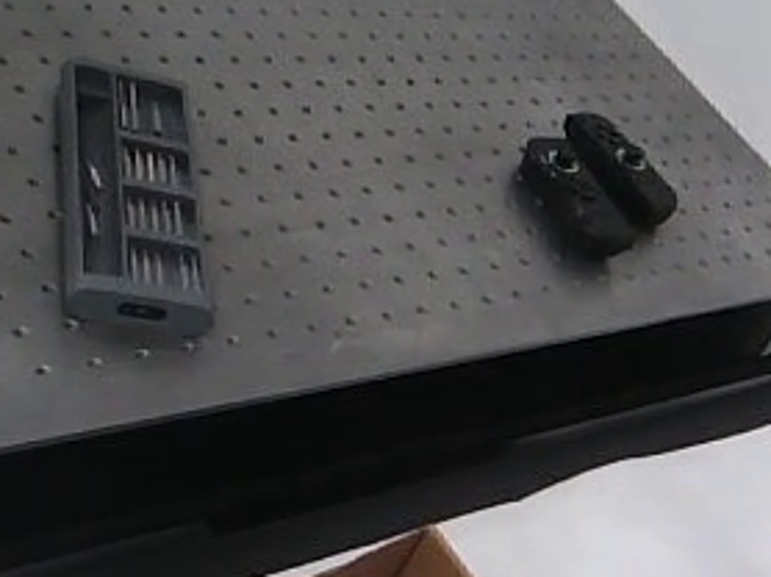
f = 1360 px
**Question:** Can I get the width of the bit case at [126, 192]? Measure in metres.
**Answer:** Probably around 0.066 m.

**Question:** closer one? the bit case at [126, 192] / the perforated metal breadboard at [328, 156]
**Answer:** That's the bit case.

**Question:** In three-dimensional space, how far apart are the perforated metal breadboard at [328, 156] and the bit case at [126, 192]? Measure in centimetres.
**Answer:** Approximately 15.6 cm.

